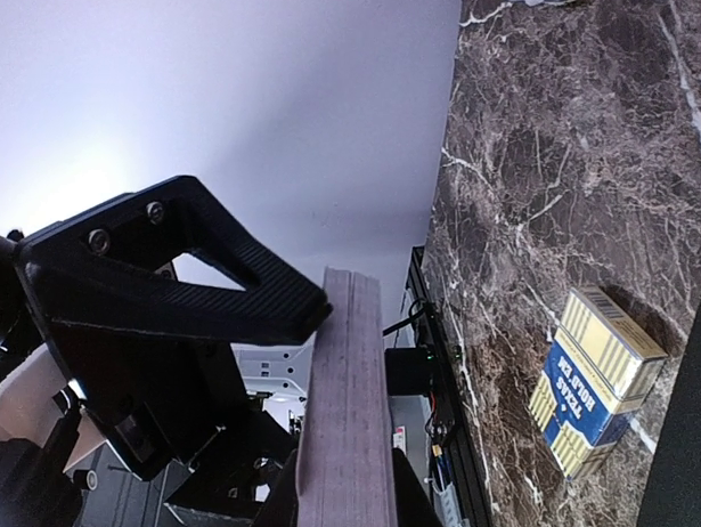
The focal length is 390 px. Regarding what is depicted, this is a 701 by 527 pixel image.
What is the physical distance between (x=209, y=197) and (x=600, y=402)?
195 millimetres

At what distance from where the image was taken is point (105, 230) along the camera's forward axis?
9.7 centimetres

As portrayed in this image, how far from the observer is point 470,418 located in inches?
14.56

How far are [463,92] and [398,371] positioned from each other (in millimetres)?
336

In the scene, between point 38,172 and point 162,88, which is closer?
point 162,88

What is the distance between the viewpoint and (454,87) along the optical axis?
16.74 inches

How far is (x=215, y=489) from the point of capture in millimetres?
140

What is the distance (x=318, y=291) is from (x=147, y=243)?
0.059m

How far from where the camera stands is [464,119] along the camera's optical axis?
397 millimetres

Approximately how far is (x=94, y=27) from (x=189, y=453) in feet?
1.749

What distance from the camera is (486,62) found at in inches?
12.96

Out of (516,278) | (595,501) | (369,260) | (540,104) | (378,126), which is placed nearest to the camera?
(595,501)

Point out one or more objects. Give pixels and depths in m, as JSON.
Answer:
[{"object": "deck", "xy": [347, 426], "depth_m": 0.068}]

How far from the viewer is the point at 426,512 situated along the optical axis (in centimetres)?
6.3

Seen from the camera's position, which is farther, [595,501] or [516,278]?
[516,278]

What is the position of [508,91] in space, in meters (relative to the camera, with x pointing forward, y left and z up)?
(0.290, -0.134, 0.145)

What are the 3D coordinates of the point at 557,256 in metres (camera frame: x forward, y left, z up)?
(0.235, -0.138, 0.005)

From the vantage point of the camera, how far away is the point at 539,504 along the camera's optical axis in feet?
0.728
